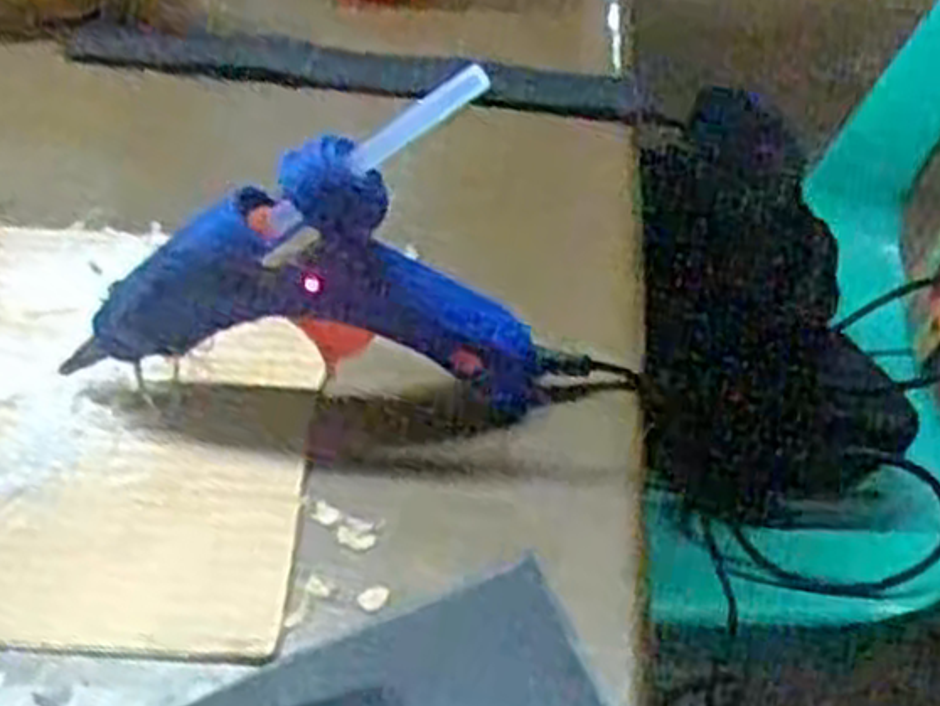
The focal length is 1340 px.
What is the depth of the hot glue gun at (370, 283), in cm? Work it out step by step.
Opposite edges: (59, 371), (631, 371)
True span ≈ 17.0 cm
Span in the image = 631 - 59 = 572 px
Distance = focal length · true span / span in the image = 1340 · 17.0 / 572 = 39.8 cm
